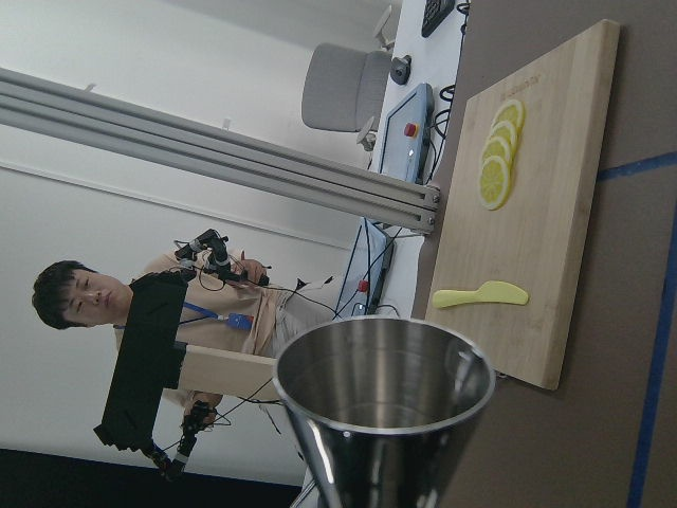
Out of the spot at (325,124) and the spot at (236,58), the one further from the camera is the spot at (236,58).
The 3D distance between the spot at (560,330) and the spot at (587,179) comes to 13.2 centimetres.
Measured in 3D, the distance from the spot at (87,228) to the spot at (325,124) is 125.3 centimetres.
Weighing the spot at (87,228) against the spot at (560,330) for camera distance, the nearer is the spot at (560,330).
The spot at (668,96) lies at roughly 37.4 centimetres from the camera.
